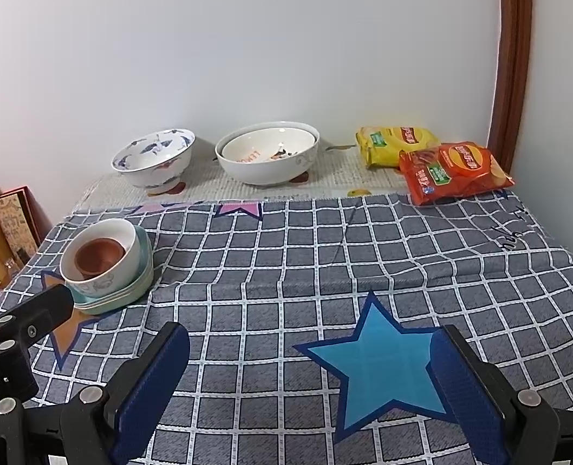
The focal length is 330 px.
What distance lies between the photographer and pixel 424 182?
19.09 inches

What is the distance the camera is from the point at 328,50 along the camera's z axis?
593mm

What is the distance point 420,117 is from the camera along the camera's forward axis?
67.1 cm

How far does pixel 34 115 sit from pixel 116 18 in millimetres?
340

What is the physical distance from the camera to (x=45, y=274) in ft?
1.43

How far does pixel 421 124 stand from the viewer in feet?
2.23

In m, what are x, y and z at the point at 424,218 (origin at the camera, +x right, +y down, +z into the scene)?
(0.206, -0.022, 0.470)

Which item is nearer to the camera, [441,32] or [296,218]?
[296,218]

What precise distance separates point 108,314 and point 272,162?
33.7cm

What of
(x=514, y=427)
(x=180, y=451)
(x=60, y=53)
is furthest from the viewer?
(x=60, y=53)

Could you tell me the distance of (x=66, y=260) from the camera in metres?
0.39

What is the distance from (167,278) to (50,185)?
2.064 feet

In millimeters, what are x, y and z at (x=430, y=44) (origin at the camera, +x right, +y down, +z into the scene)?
(293, -396, 570)

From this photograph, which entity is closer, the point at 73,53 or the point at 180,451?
the point at 180,451

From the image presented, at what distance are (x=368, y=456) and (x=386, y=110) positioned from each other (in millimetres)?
645

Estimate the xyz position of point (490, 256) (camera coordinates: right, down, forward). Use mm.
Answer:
(261, 30, 372)

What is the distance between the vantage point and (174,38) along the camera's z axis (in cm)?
57.1

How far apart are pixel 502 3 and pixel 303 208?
631mm

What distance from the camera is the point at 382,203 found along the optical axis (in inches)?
20.18

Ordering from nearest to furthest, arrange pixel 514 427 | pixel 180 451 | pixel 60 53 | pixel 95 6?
pixel 514 427, pixel 180 451, pixel 95 6, pixel 60 53

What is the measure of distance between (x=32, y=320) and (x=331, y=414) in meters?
0.26

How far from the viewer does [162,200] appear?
60.5cm

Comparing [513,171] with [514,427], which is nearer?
[514,427]
